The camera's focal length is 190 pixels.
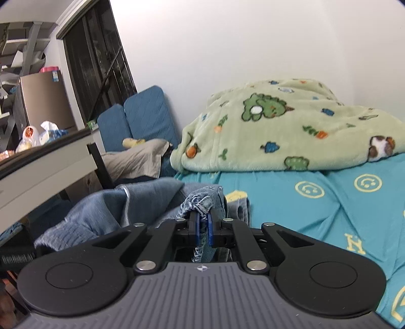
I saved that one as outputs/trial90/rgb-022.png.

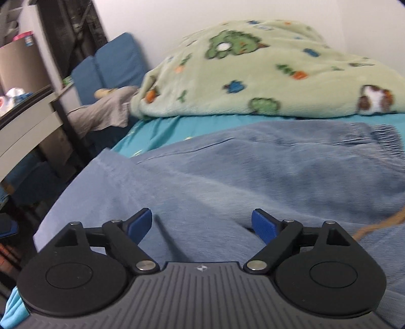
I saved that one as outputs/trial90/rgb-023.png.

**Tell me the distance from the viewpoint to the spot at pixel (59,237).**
About 0.064 metres

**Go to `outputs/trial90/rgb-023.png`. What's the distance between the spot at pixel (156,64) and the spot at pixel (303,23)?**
About 0.903 metres

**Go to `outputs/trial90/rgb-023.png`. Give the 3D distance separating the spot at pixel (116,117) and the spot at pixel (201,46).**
About 0.506 metres

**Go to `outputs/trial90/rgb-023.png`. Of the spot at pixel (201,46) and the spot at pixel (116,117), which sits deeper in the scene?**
The spot at pixel (116,117)

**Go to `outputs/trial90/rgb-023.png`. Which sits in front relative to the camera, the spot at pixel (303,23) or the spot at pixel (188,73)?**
The spot at pixel (188,73)

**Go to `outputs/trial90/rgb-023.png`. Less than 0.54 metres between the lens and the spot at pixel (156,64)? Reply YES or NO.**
NO

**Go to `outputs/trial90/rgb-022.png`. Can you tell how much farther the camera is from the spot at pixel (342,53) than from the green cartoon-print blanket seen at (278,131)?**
About 0.228 metres

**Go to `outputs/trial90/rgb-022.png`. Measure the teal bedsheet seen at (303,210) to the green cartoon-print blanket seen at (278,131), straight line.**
About 0.297 metres

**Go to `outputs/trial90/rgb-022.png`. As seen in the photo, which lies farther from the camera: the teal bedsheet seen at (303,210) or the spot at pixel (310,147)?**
The spot at pixel (310,147)

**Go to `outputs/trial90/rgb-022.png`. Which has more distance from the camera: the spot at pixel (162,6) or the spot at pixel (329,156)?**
The spot at pixel (162,6)

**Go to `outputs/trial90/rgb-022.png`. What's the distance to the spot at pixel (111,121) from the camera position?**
About 1.324 metres

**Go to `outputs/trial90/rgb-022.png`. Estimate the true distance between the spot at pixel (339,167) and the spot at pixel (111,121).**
About 1.456 metres

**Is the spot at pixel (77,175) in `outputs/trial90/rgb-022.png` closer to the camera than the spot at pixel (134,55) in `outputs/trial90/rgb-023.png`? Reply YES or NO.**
YES

